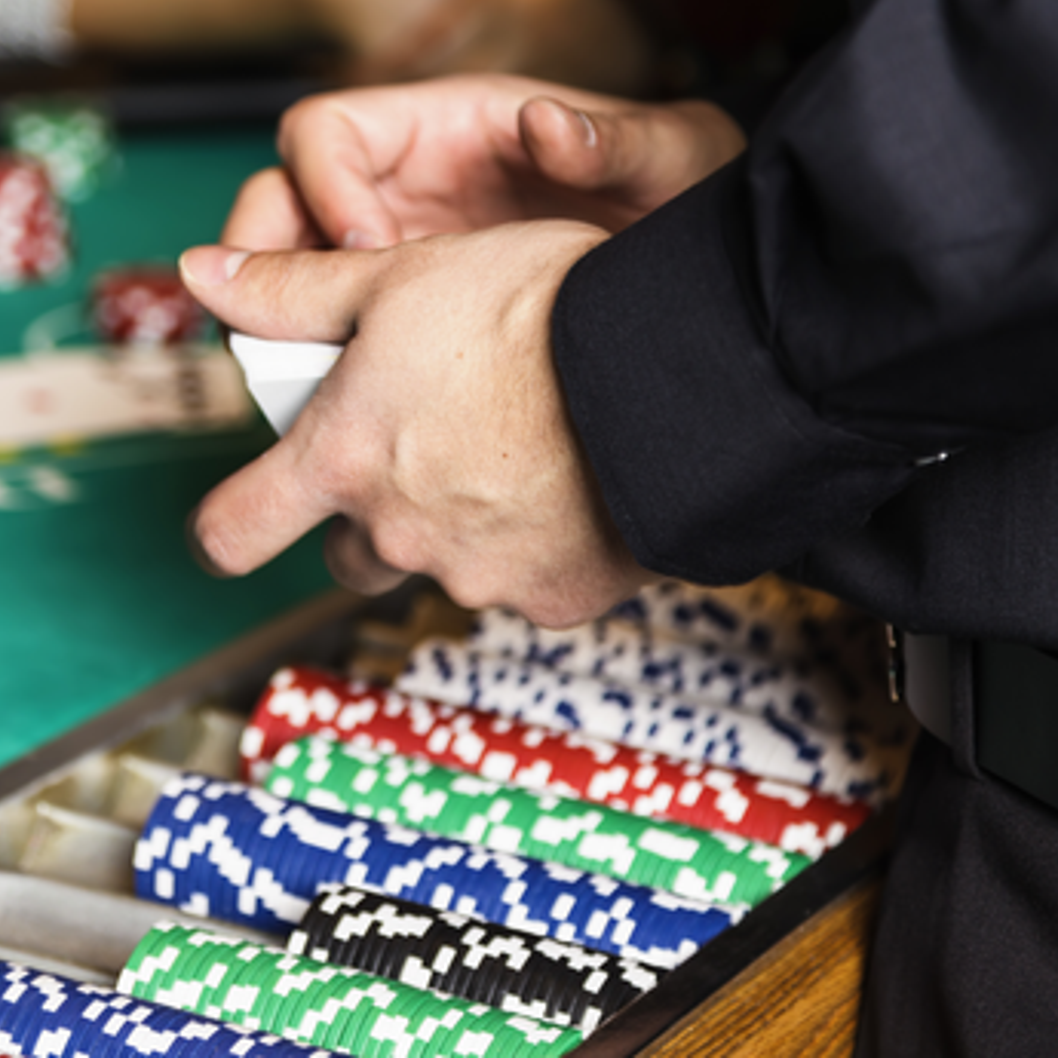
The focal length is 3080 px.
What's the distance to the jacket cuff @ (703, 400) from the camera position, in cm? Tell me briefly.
78.5 centimetres or so.
